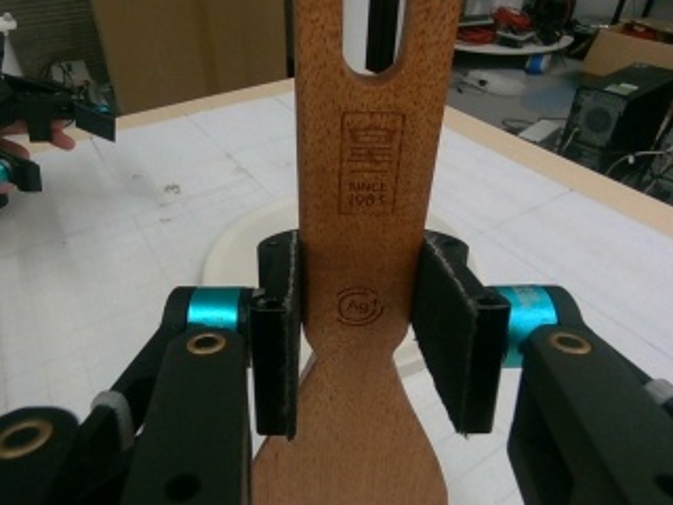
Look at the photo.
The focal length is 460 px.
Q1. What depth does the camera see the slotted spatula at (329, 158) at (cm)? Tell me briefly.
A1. About 8.5 centimeters.

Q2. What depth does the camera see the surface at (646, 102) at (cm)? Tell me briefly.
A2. About 152.8 centimeters.

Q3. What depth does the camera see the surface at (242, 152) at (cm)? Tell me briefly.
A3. About 52.0 centimeters.

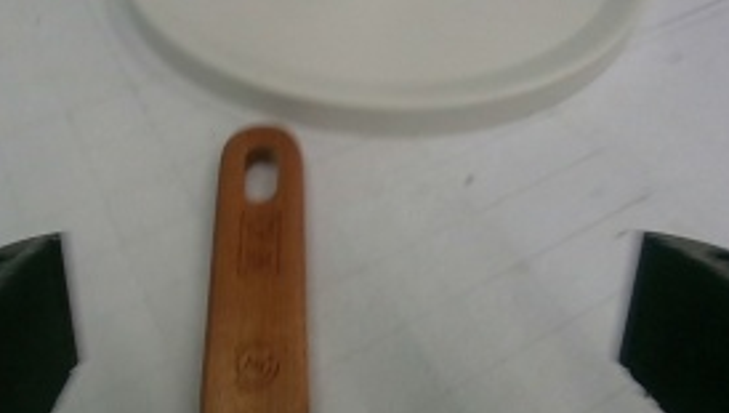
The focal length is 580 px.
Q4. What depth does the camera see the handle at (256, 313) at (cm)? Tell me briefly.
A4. About 14.1 centimeters.

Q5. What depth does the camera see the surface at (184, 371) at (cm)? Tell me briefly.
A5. About 13.6 centimeters.

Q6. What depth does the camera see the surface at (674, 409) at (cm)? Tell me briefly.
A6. About 8.7 centimeters.

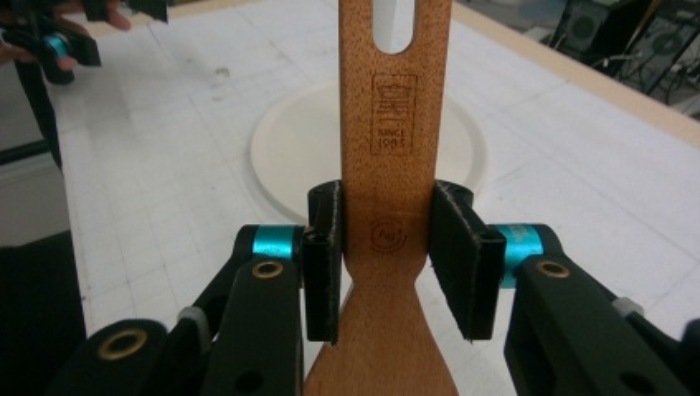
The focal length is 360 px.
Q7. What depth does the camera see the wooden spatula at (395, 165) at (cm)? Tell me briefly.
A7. About 9.2 centimeters.

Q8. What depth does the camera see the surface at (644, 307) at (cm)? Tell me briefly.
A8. About 22.7 centimeters.

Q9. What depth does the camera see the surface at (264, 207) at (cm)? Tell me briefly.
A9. About 28.0 centimeters.

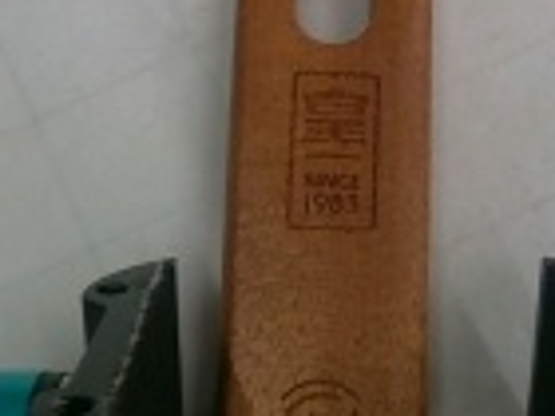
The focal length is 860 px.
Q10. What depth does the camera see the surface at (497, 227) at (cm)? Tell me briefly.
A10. About 11.0 centimeters.

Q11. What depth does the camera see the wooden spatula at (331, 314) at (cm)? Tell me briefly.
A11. About 10.1 centimeters.

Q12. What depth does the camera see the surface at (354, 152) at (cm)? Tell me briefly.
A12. About 10.6 centimeters.

